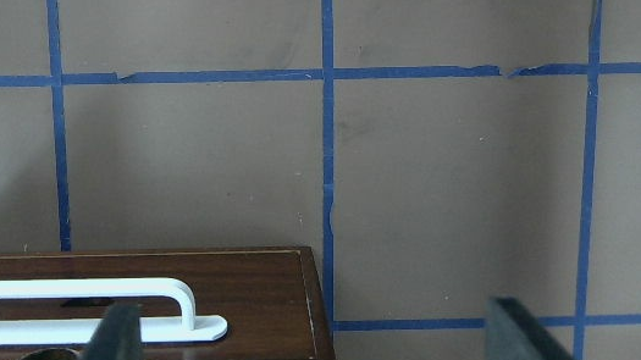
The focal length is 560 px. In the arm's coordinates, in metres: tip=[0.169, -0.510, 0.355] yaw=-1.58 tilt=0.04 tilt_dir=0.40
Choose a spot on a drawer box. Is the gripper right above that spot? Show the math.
Drawer box: pixel (263, 288)
Where the gripper would land: (288, 145)
Gap right in the image ≈ -0.023 m
Gap up in the image ≈ -0.100 m
Image right, in the arm's axes = (cos(yaw), sin(yaw)) = (cos(-1.58), sin(-1.58)) = (-0.009, -1.000)
Image up, in the arm's axes = (-sin(yaw), cos(yaw)) = (1.000, -0.009)
Move = gap right · image right + gap up · image up = -0.023 · (-0.009, -1.000) + (-0.100) · (1.000, -0.009) = (-0.100, 0.024) m
New position = tip + move = (0.169, -0.510) + (-0.100, 0.024) = (0.069, -0.486) m
Length of the move = √((-0.100)² + 0.024²) = 0.103 m
Lined up (within 0.02 m)? 0.103 ≥ 0.02, so no
